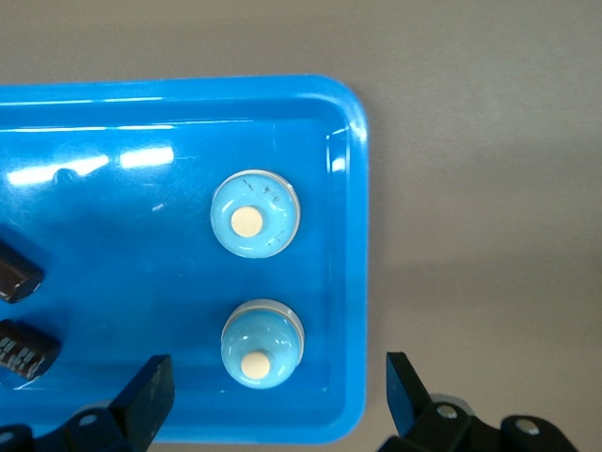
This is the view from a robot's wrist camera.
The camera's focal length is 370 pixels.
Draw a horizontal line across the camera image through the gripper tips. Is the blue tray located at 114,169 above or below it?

above

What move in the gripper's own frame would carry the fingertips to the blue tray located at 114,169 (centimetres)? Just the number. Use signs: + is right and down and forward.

(-12.9, -9.0, 11.9)

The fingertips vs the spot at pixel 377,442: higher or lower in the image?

higher

